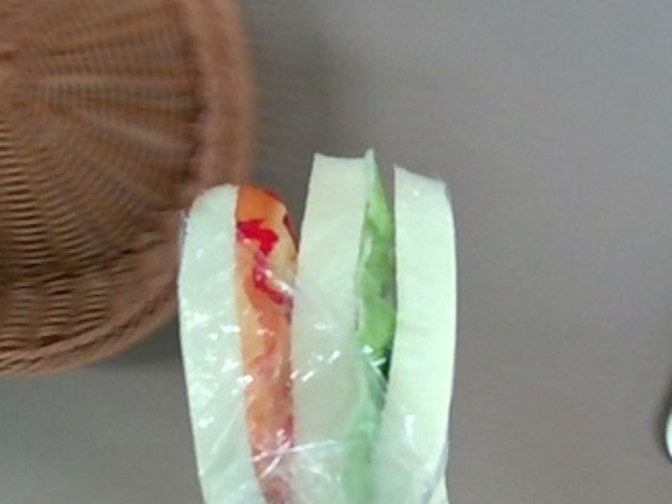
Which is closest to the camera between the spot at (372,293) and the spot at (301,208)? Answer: the spot at (372,293)
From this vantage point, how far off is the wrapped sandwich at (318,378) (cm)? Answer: roughly 12.8 centimeters
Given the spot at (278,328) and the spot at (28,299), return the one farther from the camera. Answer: the spot at (28,299)
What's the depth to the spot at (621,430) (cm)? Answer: roughly 44.9 centimeters
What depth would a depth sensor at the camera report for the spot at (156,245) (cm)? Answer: roughly 44.0 centimeters
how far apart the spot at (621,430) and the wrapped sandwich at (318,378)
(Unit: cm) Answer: roughly 37.2 centimeters
